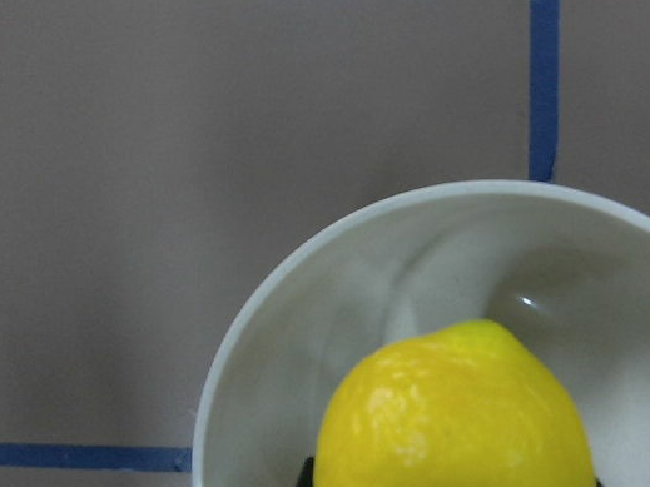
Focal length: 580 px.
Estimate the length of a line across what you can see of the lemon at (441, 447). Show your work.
Physical size ≈ 7.2 cm
Edges: (317, 447), (588, 447)
Size in the image = 588 - 317 = 271 px
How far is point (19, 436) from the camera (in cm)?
22.9
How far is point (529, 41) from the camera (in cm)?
19.6
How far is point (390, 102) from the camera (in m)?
0.203
